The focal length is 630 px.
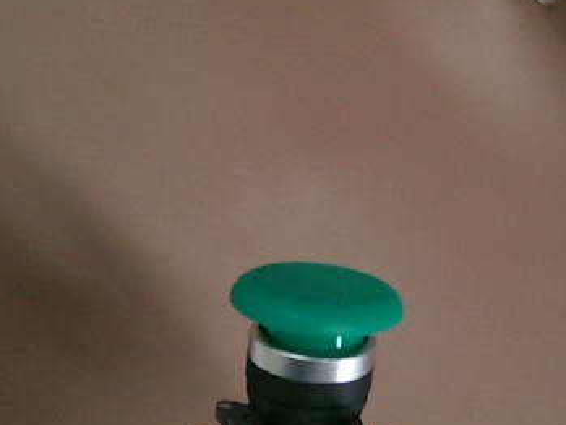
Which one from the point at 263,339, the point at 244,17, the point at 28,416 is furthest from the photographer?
the point at 244,17

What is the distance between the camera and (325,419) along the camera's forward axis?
0.133 metres

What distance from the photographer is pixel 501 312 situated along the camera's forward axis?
0.410m

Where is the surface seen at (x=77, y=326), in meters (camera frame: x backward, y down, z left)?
(-0.367, 0.066, 0.117)

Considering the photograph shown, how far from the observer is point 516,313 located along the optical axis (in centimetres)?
41.2

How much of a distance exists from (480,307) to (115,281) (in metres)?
0.232

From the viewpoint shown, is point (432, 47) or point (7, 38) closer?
point (7, 38)

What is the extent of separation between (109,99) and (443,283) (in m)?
0.235

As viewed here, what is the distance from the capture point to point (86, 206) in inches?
14.65

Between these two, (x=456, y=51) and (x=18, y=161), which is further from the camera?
(x=456, y=51)

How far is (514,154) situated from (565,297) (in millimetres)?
106

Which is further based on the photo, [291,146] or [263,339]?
[291,146]

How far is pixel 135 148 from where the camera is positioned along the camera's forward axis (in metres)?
0.378

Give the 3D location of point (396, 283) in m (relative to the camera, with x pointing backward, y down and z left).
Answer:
(-0.400, 0.046, -0.074)

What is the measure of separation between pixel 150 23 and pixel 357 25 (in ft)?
0.421

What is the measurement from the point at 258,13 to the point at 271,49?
0.91 inches

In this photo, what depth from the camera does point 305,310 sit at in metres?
0.132

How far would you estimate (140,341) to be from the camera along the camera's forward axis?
1.221 feet

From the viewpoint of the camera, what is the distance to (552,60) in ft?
1.402

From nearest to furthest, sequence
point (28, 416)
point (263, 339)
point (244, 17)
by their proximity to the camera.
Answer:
point (263, 339)
point (28, 416)
point (244, 17)

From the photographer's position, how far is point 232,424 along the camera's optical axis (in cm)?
14.6

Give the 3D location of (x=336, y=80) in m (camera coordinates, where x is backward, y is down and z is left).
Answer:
(-0.401, -0.084, -0.035)

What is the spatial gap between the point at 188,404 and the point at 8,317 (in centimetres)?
11.2
